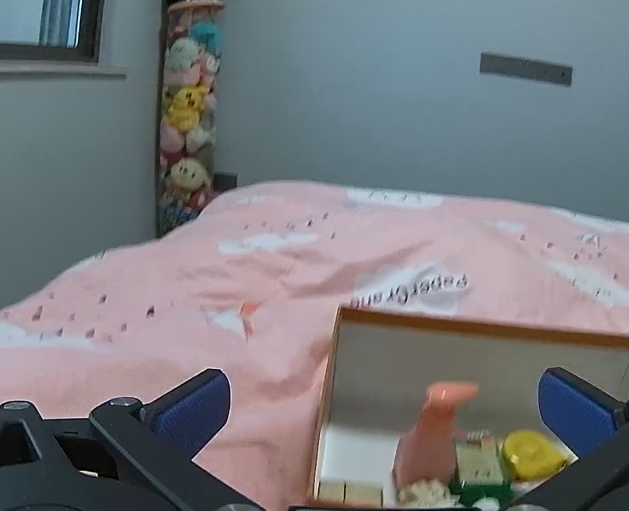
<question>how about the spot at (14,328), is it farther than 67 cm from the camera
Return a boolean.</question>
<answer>false</answer>
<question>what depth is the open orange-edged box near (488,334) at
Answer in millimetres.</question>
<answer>401 mm</answer>
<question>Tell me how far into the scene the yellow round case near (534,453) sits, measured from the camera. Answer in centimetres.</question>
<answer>37.2 cm</answer>
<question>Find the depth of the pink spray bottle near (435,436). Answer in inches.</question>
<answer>13.2 in</answer>
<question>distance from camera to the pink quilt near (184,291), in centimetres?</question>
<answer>66.2 cm</answer>
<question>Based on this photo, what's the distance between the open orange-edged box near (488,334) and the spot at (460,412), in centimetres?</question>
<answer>9.0 cm</answer>
